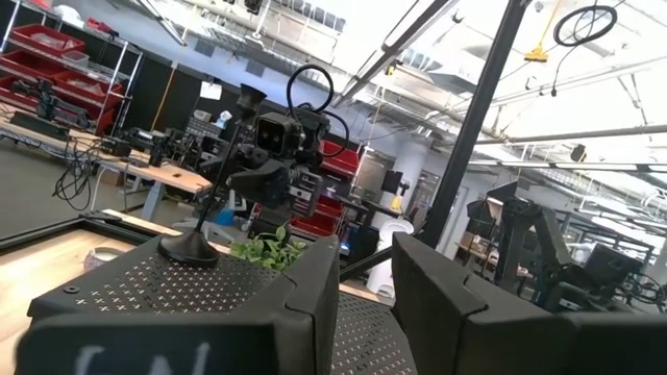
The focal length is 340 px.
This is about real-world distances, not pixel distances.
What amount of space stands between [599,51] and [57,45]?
17.893 feet

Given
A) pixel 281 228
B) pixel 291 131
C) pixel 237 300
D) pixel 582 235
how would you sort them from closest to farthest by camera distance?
pixel 237 300, pixel 291 131, pixel 281 228, pixel 582 235

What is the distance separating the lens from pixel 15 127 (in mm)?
1708

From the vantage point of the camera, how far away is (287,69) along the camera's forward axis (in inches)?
189.76

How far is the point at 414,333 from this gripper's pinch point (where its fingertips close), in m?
0.032

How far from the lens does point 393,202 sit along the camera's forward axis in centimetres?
419.3

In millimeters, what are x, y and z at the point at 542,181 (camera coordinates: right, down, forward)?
(2833, -120, 4602)

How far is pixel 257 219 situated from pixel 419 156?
15.042 feet

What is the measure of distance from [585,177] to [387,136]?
2721mm

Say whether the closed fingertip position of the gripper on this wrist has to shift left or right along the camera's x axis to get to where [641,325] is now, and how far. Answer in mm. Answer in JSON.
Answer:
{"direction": "right", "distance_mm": 21}

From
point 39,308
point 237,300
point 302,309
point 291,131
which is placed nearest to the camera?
point 302,309

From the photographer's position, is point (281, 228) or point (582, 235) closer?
point (281, 228)

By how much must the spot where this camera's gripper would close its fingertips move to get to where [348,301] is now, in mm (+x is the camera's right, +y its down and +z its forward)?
(6, 126, 331)

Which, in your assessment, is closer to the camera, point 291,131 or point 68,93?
point 291,131

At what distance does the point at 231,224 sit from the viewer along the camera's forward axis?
11.798 feet

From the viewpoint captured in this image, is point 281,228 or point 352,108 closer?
point 281,228

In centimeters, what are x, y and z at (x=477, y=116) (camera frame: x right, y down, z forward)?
(31.3, -16.4, 74.2)

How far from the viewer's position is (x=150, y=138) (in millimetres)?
2175

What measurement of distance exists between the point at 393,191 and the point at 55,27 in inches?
172.07

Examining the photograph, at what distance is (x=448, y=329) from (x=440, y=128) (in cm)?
511.6

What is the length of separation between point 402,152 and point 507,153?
145.4 centimetres

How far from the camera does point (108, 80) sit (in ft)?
12.259

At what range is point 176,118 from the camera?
4076 mm

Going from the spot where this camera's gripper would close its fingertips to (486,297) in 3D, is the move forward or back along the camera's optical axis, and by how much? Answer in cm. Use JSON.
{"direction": "back", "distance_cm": 4.6}

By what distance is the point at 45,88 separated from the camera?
6.590 ft

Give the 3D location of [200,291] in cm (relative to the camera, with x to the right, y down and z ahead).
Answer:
(-12.7, 9.4, 31.4)

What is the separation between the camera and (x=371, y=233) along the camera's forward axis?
4100mm
